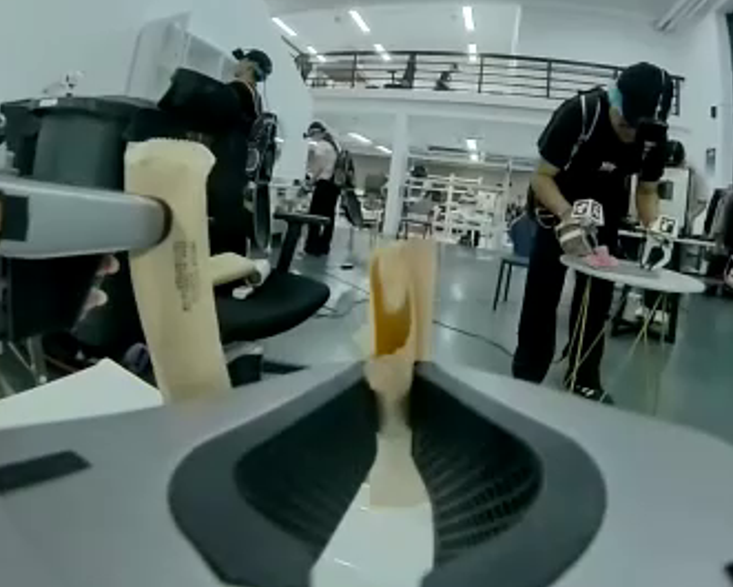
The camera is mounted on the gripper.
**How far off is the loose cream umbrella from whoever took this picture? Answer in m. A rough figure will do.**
I can't tell, because I don't see any loose cream umbrella.

